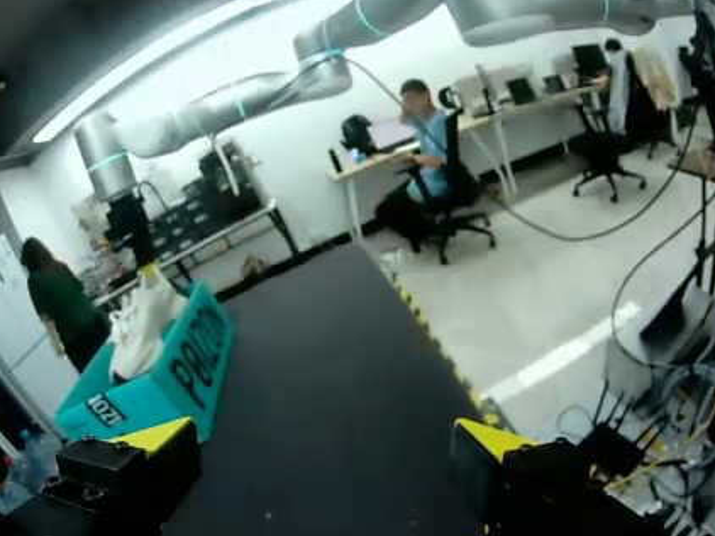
Given the shoebox at 182,370 and the surface at 207,31, return the one farther from the camera. Reply in plain English.

The surface at 207,31, by depth.

whats closer to the camera the shoe at 143,321 or the surface at 104,241
Reply in plain English.

It's the shoe at 143,321.

Please tell me the depth of the surface at 598,204 as seen from the camera. Report lengths in m. Reply in plain English.

It's roughly 2.27m from the lens.

i need the depth for the surface at 485,109
Report lengths in m. Reply in plain English.

Approximately 3.01m.

For this image, is the camera closer to the surface at 395,379 or not, when compared with the surface at 515,48?

Yes.

What's the distance to the surface at 507,324 from the camera position? Report lengths in m. Reply in plain English.

About 1.64m from the camera.

